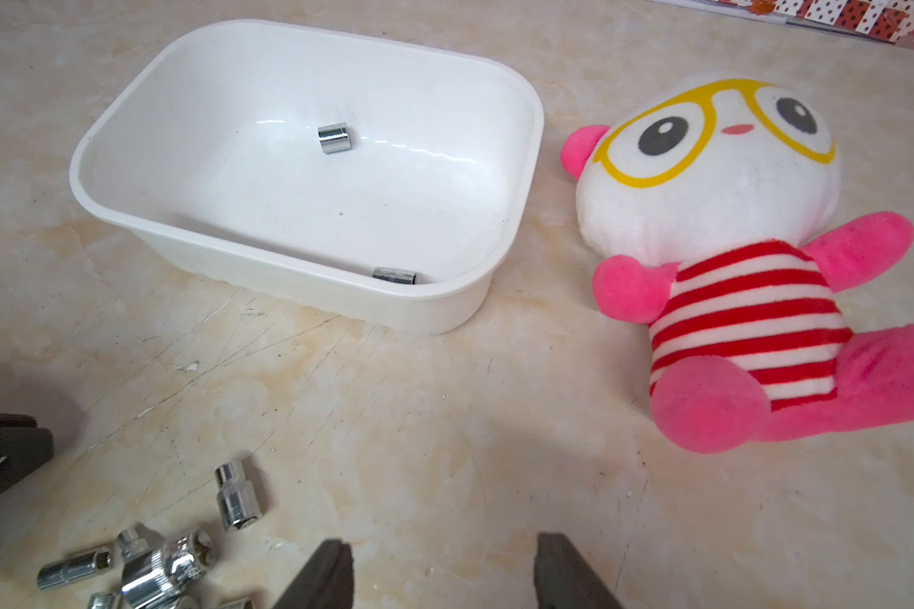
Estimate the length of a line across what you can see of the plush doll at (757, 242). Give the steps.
Real span ≈ 17.2 cm
Edges: (682, 86), (848, 430)
Apparent span = √((848 - 682)² + (430 - 86)²) = 382 px
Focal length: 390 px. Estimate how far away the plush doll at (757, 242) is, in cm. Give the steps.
Distance from the camera = focal length · real span / apparent span = 390 · 17.2 / 382 = 17.6 cm
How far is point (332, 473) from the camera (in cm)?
20.8
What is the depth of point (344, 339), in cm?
24.0
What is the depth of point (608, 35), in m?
0.363
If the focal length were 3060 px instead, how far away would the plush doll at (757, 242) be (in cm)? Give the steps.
Distance from the camera = focal length · real span / apparent span = 3060 · 17.2 / 382 = 137.8 cm
